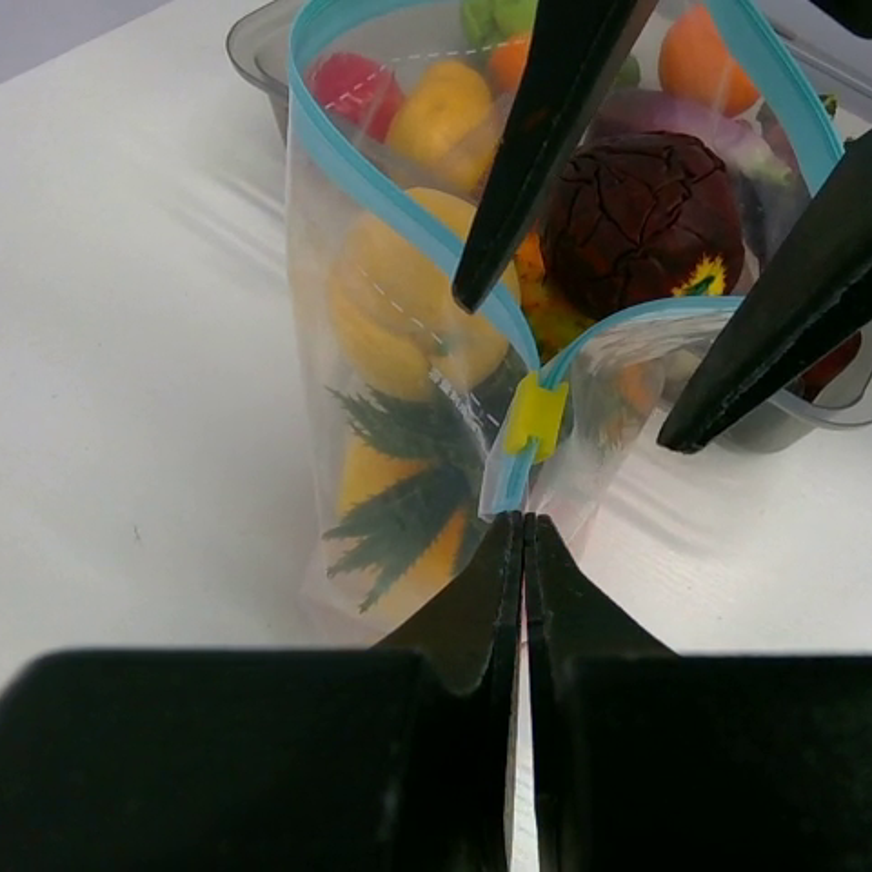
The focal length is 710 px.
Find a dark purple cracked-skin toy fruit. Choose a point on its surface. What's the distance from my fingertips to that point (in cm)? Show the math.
Where the fingertips would meet: at (529, 534), depth: about 14.9 cm
Dark purple cracked-skin toy fruit: at (642, 226), depth: about 21.8 cm
Forward = object depth - fingertip depth = 21.8 - 14.9 = 6.9 cm
Right of the fingertips: about 3.4 cm
Down from the fingertips: about -8.6 cm
Straight-line distance = sqrt(forward^2 + right^2 + down^2) = sqrt(6.9^2 + 3.4^2 + (-8.6)^2) = 11.5 cm
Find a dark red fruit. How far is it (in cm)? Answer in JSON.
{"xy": [356, 89], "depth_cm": 41.5}
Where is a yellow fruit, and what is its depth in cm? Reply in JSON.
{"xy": [445, 128], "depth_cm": 38.8}
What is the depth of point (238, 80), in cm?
51.5
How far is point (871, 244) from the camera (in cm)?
9.0
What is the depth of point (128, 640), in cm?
31.6
